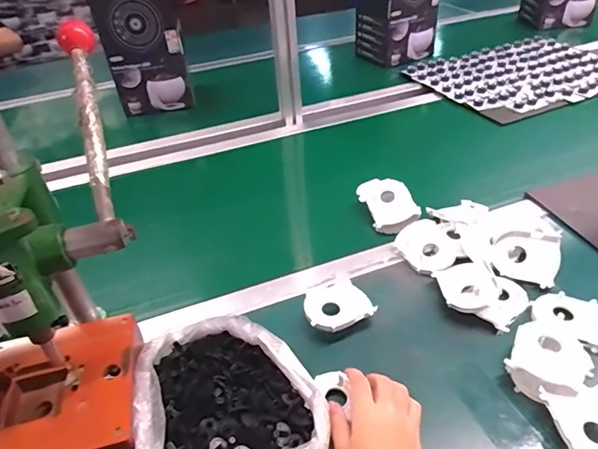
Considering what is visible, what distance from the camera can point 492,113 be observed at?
969 millimetres

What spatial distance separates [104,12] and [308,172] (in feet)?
1.783

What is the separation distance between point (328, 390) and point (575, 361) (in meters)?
0.266

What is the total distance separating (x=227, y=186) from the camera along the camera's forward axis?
1.061 meters

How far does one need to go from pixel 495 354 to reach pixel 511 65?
861 mm

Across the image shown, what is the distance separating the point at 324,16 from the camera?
2.281 m

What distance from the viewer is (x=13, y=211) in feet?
1.077

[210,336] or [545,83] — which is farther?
[545,83]

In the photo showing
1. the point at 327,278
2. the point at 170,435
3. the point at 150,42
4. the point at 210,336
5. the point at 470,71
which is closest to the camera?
the point at 170,435

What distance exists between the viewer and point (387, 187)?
2.352 feet

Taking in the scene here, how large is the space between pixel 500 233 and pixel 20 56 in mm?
1973

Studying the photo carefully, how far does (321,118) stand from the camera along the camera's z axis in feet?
3.360

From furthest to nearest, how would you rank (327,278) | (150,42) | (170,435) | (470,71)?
(470,71)
(150,42)
(327,278)
(170,435)

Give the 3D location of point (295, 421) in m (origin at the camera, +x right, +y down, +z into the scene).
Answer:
(-0.003, 0.191, 0.442)

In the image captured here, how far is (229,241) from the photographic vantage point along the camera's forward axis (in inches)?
46.52

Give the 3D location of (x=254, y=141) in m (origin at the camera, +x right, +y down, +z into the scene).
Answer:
(-0.099, -0.183, 0.999)

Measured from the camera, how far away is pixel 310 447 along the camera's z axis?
40.5 cm

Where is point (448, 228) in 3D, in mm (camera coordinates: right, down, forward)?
(220, 5, 669)

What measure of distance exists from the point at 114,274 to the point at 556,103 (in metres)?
1.077

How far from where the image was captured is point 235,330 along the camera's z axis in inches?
19.03

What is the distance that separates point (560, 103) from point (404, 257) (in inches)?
23.70

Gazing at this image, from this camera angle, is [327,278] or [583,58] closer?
[327,278]
